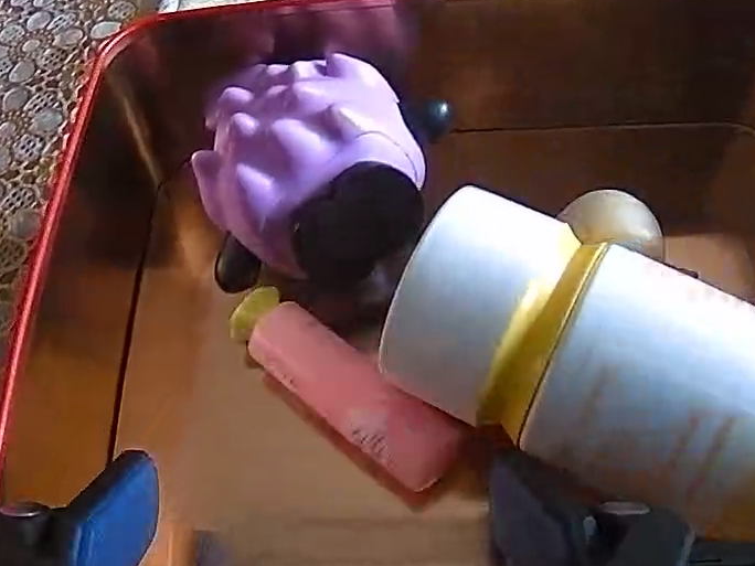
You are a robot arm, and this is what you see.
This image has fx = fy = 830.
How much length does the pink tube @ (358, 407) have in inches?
2.4 inches.
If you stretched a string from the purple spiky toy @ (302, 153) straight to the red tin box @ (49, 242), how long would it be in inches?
2.2 inches.
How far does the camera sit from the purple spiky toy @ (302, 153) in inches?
7.0 inches.
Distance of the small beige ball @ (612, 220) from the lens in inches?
6.7 inches.
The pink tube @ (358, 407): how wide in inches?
0.7 inches.
